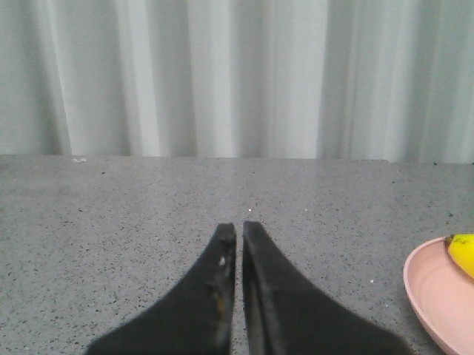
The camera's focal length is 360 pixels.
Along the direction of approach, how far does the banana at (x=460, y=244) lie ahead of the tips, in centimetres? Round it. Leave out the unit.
19
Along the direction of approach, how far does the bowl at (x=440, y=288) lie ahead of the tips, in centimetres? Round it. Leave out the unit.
17
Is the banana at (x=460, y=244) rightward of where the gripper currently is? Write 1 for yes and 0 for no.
1
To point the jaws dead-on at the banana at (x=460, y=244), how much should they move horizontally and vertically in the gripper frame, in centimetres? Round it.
right by 21 / down by 12
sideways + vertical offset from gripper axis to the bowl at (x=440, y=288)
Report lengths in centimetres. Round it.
right by 18 / down by 15
